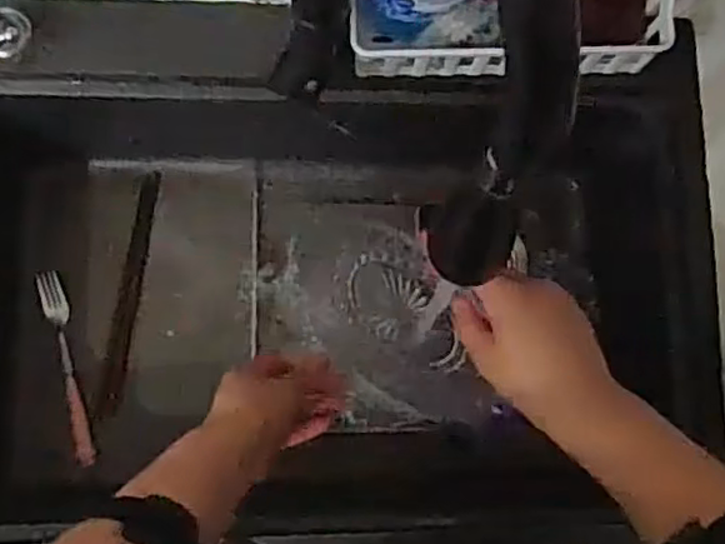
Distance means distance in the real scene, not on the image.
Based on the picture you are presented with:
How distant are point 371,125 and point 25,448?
0.465 metres

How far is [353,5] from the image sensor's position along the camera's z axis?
0.605 meters

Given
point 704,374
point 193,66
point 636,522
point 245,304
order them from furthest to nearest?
1. point 245,304
2. point 193,66
3. point 704,374
4. point 636,522

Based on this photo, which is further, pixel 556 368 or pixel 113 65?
pixel 113 65

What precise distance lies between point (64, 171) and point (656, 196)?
582 millimetres

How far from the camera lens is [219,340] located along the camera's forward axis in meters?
0.820

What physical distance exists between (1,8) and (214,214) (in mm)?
283

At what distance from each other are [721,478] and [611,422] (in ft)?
0.209

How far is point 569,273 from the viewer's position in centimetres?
86.2

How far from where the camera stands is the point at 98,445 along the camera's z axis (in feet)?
2.579

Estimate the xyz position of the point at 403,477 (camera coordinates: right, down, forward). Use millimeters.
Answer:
(36, 179, 691)

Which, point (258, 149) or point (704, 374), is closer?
point (704, 374)

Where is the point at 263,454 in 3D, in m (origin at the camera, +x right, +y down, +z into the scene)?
(-0.070, 0.129, 0.563)

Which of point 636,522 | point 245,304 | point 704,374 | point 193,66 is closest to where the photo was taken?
point 636,522

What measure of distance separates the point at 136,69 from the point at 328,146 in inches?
8.11

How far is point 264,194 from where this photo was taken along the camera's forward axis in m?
0.836

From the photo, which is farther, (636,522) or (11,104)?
(11,104)

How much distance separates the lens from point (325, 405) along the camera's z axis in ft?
2.216

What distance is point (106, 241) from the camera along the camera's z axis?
822 millimetres

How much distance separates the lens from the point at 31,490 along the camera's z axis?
768 mm

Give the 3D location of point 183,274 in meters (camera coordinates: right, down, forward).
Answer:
(-0.187, 0.002, 0.829)

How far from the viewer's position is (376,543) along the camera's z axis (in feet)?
2.032

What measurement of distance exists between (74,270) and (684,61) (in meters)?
0.622
